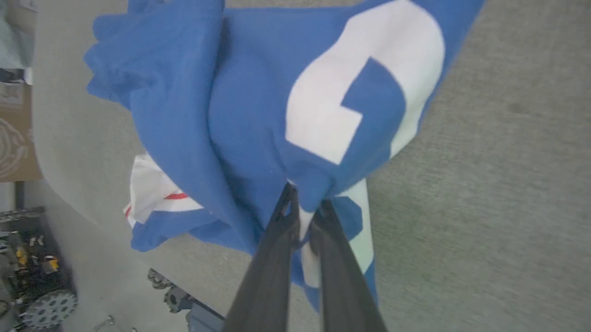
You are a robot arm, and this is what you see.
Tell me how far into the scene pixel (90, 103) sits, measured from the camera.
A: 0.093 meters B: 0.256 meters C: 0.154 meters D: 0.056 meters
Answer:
B
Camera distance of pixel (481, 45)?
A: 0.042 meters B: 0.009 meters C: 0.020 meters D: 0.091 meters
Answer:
D
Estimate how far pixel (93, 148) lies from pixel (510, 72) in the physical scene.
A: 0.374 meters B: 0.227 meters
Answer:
A
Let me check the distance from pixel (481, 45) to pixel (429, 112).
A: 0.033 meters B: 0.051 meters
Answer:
A
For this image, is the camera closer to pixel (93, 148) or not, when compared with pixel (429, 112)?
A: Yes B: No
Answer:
B
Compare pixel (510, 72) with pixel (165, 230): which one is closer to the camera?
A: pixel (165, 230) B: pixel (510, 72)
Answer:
B
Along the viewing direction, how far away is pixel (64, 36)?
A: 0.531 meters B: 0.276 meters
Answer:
B
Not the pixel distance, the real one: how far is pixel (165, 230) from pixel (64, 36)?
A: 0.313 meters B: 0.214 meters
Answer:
A
